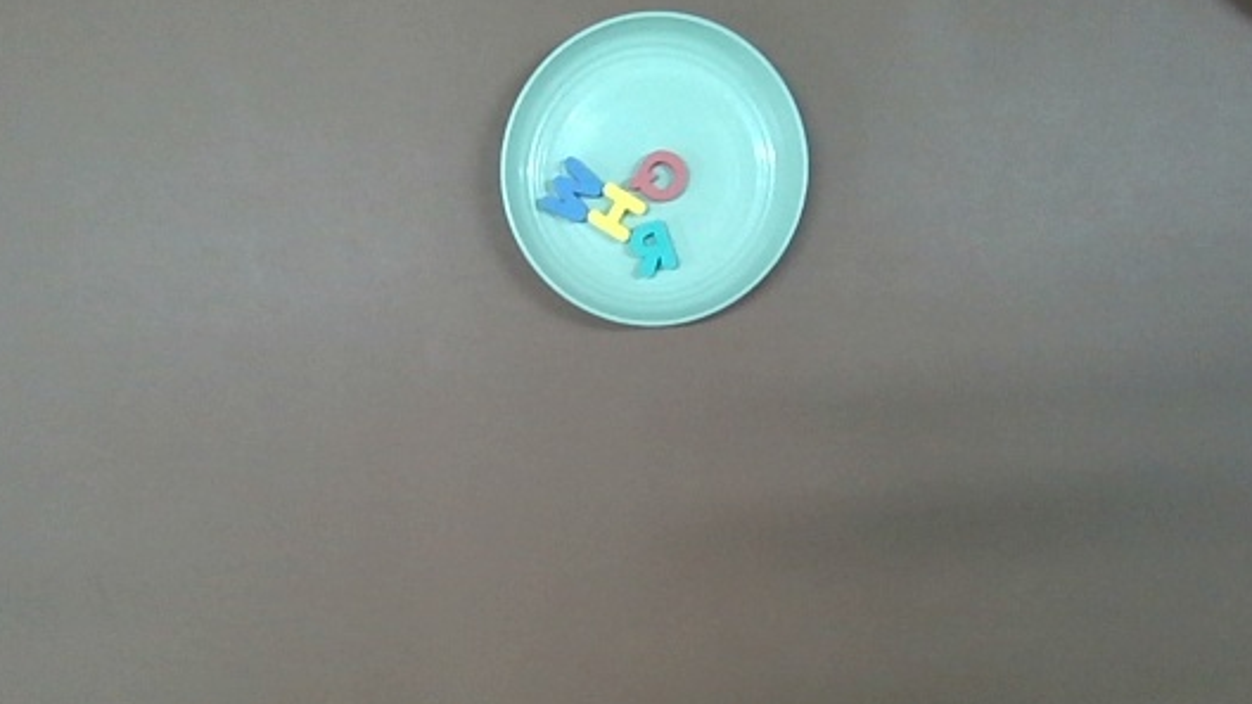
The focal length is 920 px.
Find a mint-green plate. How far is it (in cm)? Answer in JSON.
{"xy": [639, 84], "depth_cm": 60.5}
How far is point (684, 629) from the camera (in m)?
0.670
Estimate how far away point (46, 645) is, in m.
0.679
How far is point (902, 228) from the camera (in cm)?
62.4
